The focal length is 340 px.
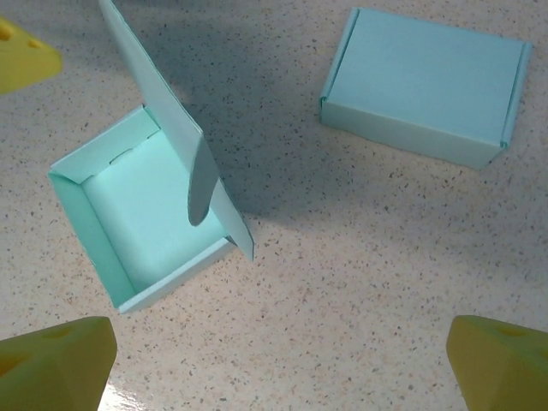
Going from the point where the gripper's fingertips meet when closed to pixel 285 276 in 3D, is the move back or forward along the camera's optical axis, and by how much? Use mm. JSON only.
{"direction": "forward", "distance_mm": 197}

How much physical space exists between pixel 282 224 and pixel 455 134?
0.159m

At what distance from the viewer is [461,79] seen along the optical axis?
0.902ft

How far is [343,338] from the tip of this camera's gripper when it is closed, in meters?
0.200

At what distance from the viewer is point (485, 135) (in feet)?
0.854

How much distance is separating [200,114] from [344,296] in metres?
0.225

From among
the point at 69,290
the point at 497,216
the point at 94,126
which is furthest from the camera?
the point at 94,126

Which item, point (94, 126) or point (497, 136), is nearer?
point (497, 136)

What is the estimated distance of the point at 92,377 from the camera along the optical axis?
8.5 centimetres

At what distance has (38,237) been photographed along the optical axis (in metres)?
0.324

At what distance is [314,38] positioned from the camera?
0.350 m

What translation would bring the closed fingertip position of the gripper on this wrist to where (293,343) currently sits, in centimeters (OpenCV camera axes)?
(1.3, 7.6, 18.2)

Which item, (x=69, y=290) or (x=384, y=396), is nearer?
(x=384, y=396)

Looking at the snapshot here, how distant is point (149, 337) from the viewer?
28.8 cm

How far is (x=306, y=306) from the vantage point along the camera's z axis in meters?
0.282

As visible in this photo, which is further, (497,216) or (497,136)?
(497,216)

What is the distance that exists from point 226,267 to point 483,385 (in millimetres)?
237

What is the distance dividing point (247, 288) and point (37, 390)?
22.8 centimetres

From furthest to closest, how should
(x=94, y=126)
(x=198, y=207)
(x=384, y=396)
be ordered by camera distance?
1. (x=94, y=126)
2. (x=384, y=396)
3. (x=198, y=207)

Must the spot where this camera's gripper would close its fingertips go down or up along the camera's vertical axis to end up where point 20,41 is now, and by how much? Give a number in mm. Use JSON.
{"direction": "up", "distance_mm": 125}

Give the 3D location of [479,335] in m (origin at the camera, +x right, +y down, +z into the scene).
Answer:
(0.049, 0.030, 0.080)

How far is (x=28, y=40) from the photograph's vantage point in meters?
0.182

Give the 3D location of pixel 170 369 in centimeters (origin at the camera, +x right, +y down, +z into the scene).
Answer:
(-8.8, 13.5, 28.0)

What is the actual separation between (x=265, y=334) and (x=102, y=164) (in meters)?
0.224

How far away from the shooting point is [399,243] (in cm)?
28.7

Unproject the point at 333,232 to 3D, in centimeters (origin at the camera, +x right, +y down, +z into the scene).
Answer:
(5.1, 2.1, 29.6)

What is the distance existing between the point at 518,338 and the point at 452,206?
24.1 cm
